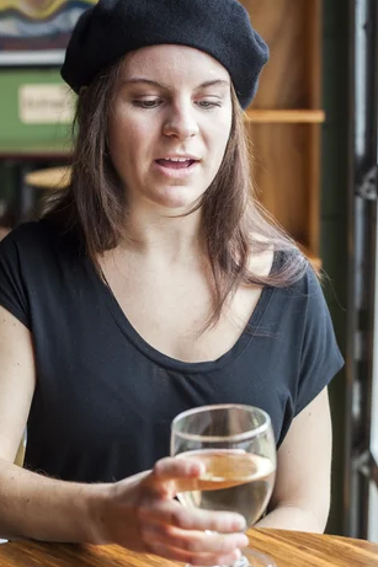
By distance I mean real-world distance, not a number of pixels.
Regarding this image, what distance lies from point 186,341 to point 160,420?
0.12 meters

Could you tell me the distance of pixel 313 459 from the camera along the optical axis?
1600mm

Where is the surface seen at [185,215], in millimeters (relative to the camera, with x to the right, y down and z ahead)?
(-6, -105, 1654)

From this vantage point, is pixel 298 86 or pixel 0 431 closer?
pixel 0 431

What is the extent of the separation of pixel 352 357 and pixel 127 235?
1.36 metres

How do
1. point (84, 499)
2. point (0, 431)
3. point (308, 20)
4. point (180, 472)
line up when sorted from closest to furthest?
point (180, 472)
point (84, 499)
point (0, 431)
point (308, 20)

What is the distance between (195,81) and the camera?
1468 millimetres

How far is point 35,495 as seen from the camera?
1247 mm

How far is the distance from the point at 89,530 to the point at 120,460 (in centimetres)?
41

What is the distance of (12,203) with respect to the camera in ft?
23.8

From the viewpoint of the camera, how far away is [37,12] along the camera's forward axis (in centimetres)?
748

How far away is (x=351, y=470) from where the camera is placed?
9.68ft

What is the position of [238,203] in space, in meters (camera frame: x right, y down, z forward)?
(0.08, -0.13, 1.67)

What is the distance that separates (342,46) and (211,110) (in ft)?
5.04

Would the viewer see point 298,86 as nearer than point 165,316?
No

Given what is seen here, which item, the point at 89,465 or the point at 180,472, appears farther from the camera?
the point at 89,465

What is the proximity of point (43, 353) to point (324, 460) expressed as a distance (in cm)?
45

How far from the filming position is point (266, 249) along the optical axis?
5.72ft

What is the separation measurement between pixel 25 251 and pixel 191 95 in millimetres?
374

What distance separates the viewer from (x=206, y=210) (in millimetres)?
1683

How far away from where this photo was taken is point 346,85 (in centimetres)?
292

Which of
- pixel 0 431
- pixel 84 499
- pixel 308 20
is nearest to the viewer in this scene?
pixel 84 499

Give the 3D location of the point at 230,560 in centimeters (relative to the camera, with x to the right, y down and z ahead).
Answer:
(4, 28, 106)
